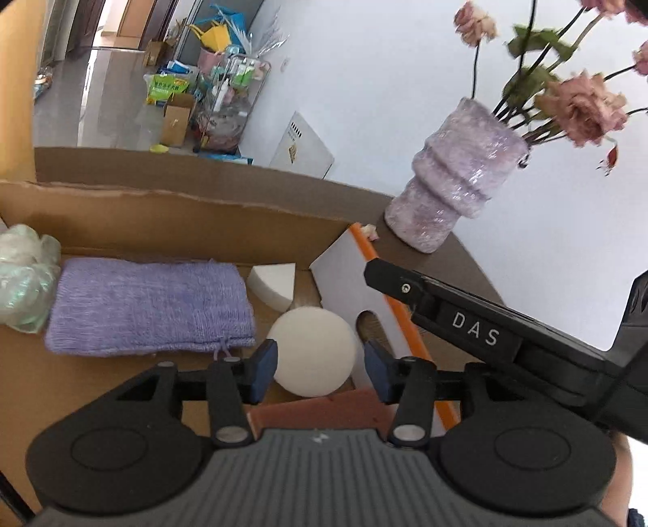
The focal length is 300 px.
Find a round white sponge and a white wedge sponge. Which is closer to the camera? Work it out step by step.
Round white sponge: pixel (312, 351), depth ≈ 19.3 cm
White wedge sponge: pixel (273, 284), depth ≈ 24.9 cm
Depths: 19.3 < 24.9
Closer: round white sponge
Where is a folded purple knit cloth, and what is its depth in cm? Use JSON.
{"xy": [150, 308], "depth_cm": 16.1}
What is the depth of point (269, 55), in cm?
152.4
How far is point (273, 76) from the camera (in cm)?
144.6
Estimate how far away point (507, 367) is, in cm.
8.1
